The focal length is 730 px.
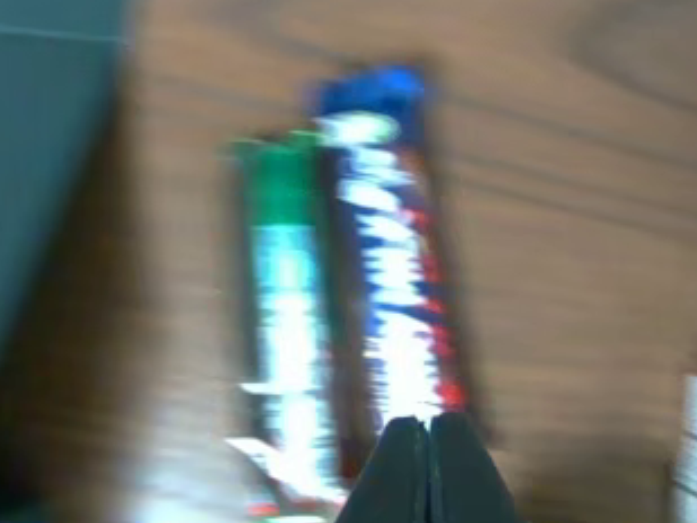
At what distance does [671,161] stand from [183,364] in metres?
0.194

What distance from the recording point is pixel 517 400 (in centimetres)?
26.2

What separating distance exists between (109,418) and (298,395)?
0.076 metres

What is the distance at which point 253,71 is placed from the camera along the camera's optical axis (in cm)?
27.9

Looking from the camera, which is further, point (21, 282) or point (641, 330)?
point (641, 330)

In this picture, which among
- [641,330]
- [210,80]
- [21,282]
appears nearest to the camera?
[21,282]

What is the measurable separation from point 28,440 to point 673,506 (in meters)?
0.230

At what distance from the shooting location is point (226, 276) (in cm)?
27.4

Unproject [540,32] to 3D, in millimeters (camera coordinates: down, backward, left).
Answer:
(-88, -270, -74)

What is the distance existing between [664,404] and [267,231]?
15.3 cm

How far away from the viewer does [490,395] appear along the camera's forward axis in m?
0.263

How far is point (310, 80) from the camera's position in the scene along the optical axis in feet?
0.907

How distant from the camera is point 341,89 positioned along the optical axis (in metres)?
0.259

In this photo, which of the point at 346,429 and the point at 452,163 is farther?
the point at 452,163

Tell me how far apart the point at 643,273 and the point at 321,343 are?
0.119 metres

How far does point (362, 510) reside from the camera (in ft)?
0.236

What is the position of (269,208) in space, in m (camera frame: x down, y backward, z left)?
(-0.018, -0.254, 0.026)

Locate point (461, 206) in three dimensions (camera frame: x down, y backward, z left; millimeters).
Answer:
(-21, -268, -42)

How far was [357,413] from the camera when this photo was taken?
24.7 centimetres

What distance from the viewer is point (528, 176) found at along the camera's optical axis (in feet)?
0.874

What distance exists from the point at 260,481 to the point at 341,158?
0.110m

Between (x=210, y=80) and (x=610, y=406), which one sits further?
(x=210, y=80)

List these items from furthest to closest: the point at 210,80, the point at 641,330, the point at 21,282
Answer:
the point at 210,80, the point at 641,330, the point at 21,282
